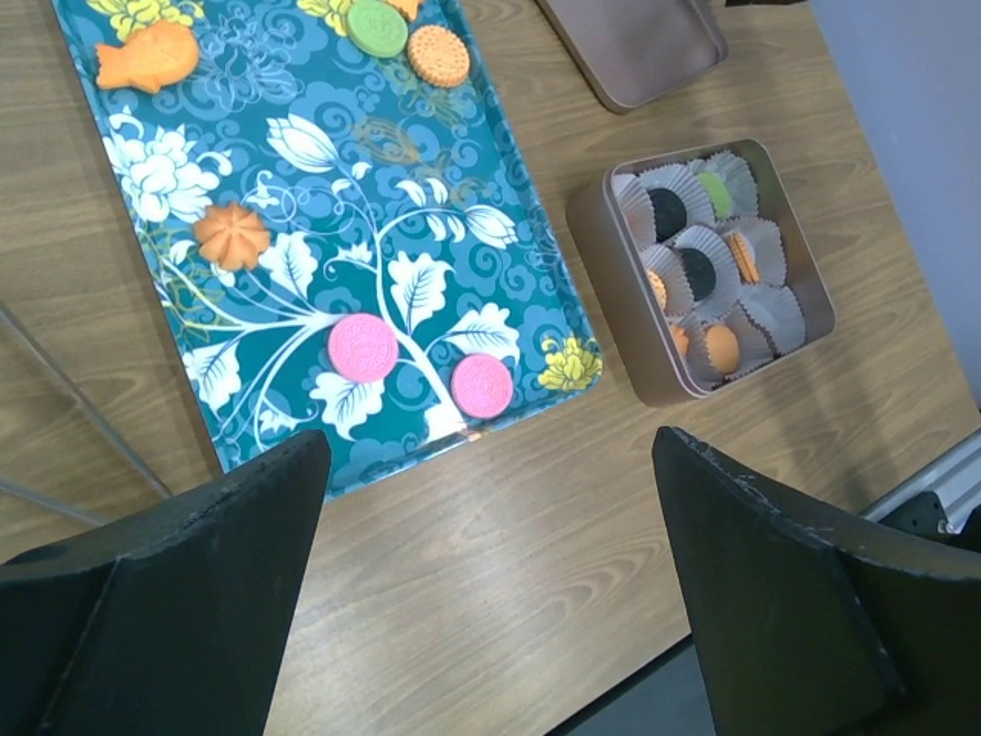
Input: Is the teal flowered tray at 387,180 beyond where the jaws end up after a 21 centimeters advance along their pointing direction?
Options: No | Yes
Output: Yes
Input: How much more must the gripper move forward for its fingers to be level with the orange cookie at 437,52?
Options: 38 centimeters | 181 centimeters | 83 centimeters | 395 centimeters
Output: 38 centimeters
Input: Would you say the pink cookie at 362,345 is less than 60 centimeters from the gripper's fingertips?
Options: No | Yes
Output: Yes
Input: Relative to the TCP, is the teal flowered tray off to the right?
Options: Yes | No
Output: No
